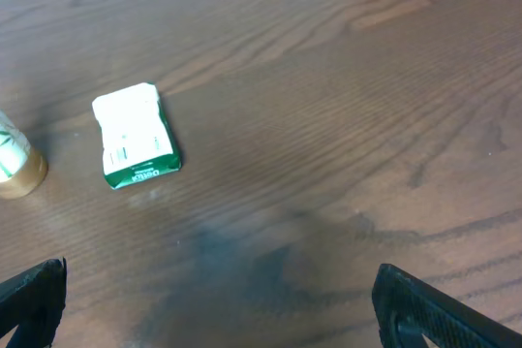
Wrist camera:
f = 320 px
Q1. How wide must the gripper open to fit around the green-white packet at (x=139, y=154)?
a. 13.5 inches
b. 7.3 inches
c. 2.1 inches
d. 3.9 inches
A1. c

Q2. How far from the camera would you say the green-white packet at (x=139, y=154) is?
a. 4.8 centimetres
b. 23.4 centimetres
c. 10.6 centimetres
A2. b

